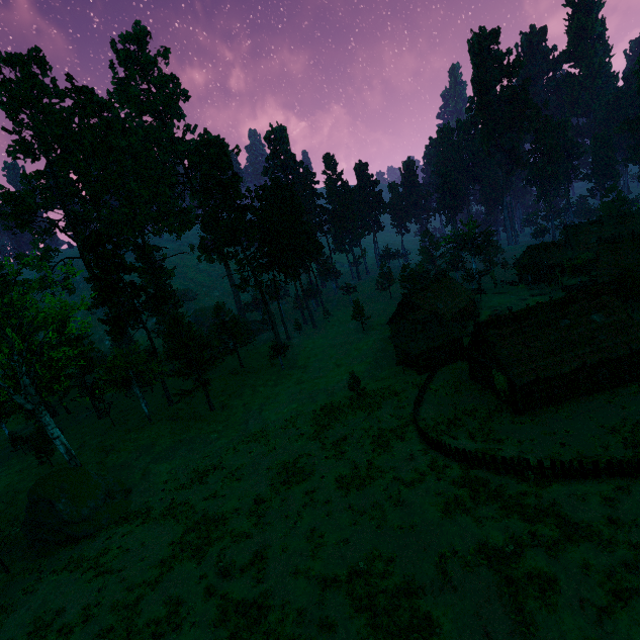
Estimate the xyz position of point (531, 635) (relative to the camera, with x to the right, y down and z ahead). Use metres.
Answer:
(8.30, 12.40, 12.64)

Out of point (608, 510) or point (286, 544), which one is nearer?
point (608, 510)

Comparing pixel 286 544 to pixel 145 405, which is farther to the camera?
pixel 145 405

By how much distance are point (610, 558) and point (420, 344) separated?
2507 cm

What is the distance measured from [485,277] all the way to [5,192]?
87252mm

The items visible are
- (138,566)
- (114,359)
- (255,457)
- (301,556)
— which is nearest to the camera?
(301,556)

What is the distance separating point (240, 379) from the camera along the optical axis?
50.1 m

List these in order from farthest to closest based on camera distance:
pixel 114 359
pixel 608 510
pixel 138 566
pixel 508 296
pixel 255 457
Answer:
pixel 508 296
pixel 114 359
pixel 255 457
pixel 138 566
pixel 608 510

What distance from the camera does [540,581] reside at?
1373cm

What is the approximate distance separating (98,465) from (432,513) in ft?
114

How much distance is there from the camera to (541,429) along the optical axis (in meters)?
26.2

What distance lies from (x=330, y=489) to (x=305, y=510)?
2.36 meters

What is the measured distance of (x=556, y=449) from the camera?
78.1 ft

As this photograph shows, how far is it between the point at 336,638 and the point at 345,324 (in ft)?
183

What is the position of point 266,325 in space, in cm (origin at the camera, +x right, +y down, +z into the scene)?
(-1210, 127, 7333)

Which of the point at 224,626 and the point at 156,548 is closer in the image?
the point at 224,626

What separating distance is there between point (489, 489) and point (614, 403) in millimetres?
15943

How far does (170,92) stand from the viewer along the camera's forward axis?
59570mm

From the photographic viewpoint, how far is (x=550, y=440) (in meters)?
24.8

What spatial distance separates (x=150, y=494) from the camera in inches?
1213

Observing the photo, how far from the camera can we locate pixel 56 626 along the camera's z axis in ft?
64.4

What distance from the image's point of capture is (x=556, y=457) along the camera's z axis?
23.1 m

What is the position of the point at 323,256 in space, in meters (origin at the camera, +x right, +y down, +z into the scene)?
(0.75, -14.84, 76.11)
